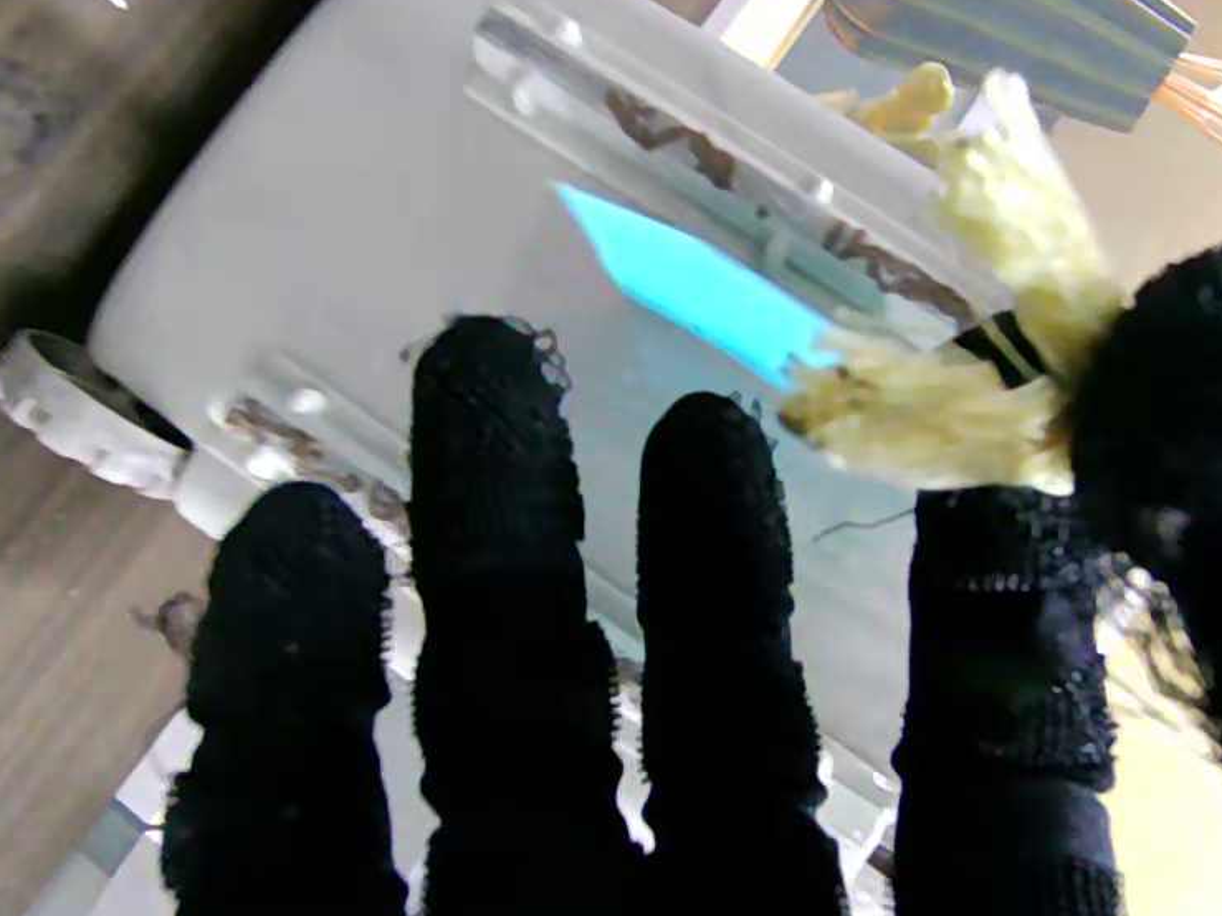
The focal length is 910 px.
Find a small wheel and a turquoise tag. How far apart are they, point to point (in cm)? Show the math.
Small wheel: pixel (73, 414), depth ≈ 22.7 cm
Turquoise tag: pixel (690, 286), depth ≈ 22.7 cm
Gap in the image plane ≈ 15.9 cm
Depth gap = 22.7 − 22.7 = 0.0 cm
Total distance = √(gap in the image plane² + depth gap²) = √(15.9² + 0.0²) = 15.9 cm
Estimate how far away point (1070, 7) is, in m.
0.460
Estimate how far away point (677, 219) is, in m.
0.231
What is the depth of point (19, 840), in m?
0.406
